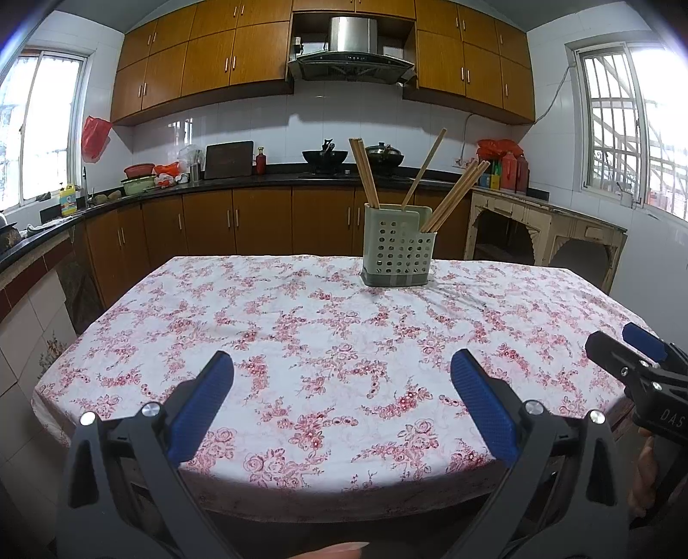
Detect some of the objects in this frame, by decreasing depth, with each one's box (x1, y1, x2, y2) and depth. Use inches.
red bottle: [256, 147, 267, 175], 72.8 in
black cutting board: [204, 141, 254, 180], 72.4 in
yellow detergent bottle: [490, 160, 501, 190], 71.7 in
red plastic bag: [477, 139, 524, 160], 71.3 in
red plastic bag: [154, 161, 180, 177], 69.8 in
red bottle: [516, 155, 529, 195], 66.5 in
red plastic jug: [500, 152, 517, 192], 64.6 in
black wok: [365, 142, 404, 175], 64.4 in
black wok: [302, 150, 348, 172], 63.3 in
green plastic utensil holder: [361, 203, 436, 287], 18.2 in
floral tablecloth: [33, 256, 645, 522], 9.4 in

